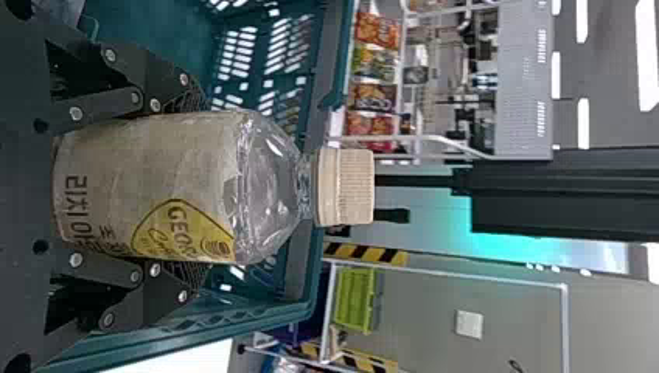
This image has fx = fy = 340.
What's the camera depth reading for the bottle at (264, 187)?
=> 5.1 in
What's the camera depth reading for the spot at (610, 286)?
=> 63.3 in
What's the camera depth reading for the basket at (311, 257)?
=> 15.8 in
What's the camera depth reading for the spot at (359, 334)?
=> 80.9 in
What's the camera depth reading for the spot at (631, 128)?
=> 143.3 in
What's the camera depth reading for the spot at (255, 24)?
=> 20.8 in
